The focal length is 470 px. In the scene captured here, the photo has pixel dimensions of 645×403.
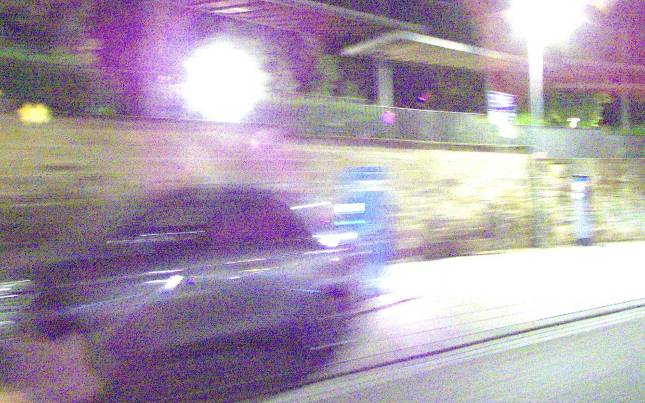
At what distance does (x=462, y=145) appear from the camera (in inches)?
458

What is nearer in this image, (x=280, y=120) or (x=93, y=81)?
(x=93, y=81)

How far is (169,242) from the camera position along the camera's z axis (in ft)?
11.8

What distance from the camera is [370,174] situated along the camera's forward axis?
6735 millimetres

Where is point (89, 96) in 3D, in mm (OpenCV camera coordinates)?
(-4025, -1749, 7964)

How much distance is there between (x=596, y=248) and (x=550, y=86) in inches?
648

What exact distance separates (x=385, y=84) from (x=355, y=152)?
4.91m

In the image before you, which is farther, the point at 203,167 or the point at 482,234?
the point at 482,234

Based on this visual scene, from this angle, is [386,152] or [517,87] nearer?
[386,152]

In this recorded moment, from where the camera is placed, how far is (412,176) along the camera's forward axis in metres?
10.6

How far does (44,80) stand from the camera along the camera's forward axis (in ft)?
24.1

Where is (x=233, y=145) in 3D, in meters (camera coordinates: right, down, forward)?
(-1.52, -0.92, 7.99)

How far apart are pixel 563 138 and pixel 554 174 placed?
2.34 m

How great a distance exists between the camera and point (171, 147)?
24.2 ft

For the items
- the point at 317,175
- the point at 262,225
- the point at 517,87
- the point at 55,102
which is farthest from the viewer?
the point at 517,87

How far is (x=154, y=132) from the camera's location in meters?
7.23

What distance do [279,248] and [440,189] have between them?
24.8ft

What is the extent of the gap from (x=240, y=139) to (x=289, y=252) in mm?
4173

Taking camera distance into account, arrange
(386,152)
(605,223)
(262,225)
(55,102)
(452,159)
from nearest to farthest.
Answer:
(262,225), (55,102), (386,152), (452,159), (605,223)

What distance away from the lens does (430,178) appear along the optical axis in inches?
430

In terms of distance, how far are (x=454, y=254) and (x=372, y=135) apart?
10.5ft

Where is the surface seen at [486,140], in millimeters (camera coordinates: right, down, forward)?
(4538, -1629, 13290)

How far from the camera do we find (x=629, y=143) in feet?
56.2
